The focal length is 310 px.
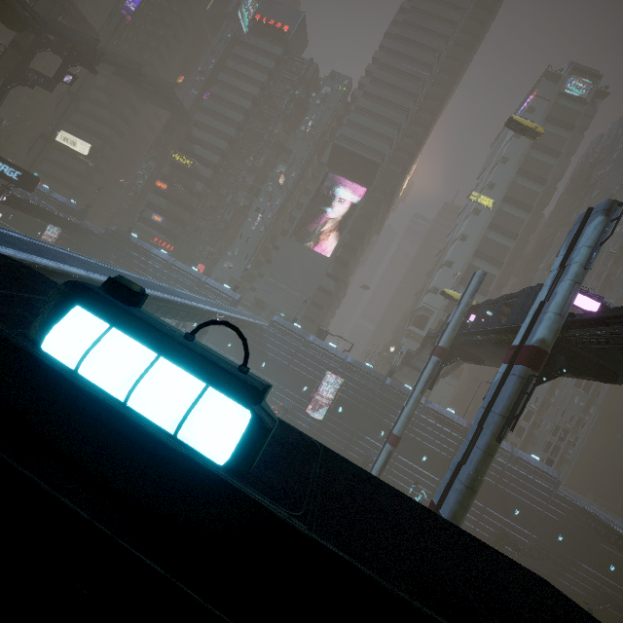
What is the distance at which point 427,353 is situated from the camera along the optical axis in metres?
41.4

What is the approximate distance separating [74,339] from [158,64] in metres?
88.6

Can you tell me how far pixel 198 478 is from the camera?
1412mm

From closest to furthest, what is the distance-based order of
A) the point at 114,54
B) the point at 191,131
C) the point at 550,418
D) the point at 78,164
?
the point at 114,54
the point at 550,418
the point at 191,131
the point at 78,164

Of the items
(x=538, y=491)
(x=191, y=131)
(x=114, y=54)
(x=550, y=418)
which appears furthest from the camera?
(x=191, y=131)

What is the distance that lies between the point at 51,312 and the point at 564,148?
81.7m

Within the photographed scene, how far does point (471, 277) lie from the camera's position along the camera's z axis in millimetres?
29781

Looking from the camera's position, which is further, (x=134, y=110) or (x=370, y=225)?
(x=134, y=110)

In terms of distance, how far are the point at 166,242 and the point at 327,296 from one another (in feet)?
108

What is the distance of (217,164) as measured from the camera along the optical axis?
58.4m

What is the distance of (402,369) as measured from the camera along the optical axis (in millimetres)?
48219

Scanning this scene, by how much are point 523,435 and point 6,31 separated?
452 feet

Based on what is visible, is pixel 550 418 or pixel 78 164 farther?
pixel 78 164

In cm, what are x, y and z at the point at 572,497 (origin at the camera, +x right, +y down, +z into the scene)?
(3259, 2325, 3884)

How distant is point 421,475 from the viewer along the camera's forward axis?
3969 cm

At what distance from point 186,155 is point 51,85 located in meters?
22.7

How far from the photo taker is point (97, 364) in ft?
4.80

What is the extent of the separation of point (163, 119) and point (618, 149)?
327 ft

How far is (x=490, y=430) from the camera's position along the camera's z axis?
14.4 m

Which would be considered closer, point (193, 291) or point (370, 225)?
point (193, 291)

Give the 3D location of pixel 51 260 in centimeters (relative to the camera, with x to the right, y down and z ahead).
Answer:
(-1098, -215, 1313)

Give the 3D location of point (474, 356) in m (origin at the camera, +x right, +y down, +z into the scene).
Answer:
(15.09, 4.19, 28.83)

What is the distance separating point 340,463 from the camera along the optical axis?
2307 millimetres
